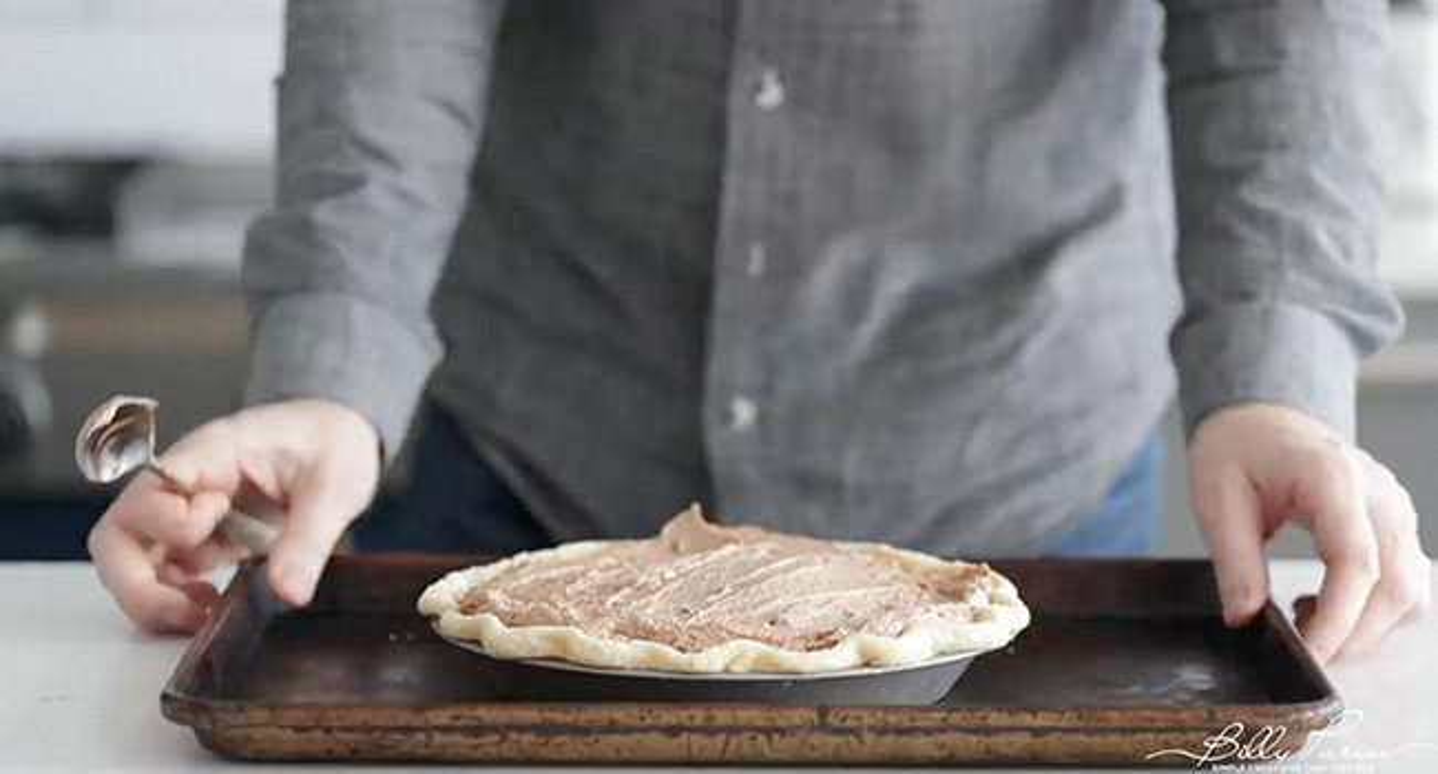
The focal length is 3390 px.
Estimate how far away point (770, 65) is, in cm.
172.7
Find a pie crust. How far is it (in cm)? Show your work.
Position in the image: (720, 547)
Edges: (419, 600), (1025, 609)
Apparent size = √((1025 − 419)² + (609 − 600)²) = 606 px
True size ≈ 24.9 cm
Depth = focal length × true size / apparent size = 3390 × 24.9 / 606 = 139.3 cm
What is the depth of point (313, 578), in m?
1.475
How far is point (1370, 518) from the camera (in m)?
1.471
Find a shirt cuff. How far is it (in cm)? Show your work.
Position in the image: (341, 359)
Edges: (251, 332), (423, 385)
Apparent size = √((423 − 251)² + (385 − 332)²) = 180 px
True size ≈ 8.5 cm
Depth = focal length × true size / apparent size = 3390 × 8.5 / 180 = 160.1 cm
